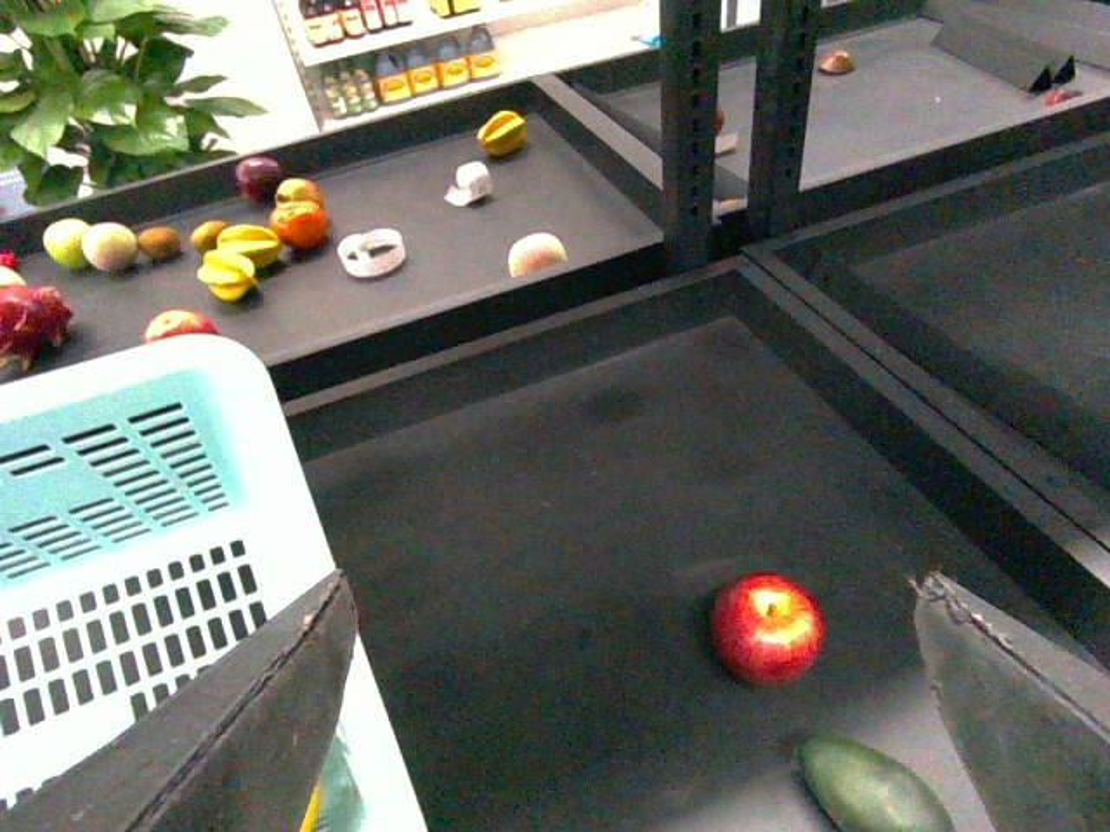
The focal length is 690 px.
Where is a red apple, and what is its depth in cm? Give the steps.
Pixel: (767, 628)
Endpoints: (745, 578), (790, 679)
Size in the image = √((790 − 745)² + (679 − 578)²) = 111 px
Actual size ≈ 7.7 cm
Depth = focal length × actual size ÷ size in the image = 690 × 7.7 ÷ 111 = 47.9 cm
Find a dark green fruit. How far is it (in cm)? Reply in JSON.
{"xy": [869, 782], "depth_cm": 43.2}
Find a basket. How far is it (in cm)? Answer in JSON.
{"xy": [156, 505], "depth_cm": 40.2}
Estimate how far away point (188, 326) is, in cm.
85.7
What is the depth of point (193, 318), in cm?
87.6
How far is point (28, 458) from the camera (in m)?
0.326
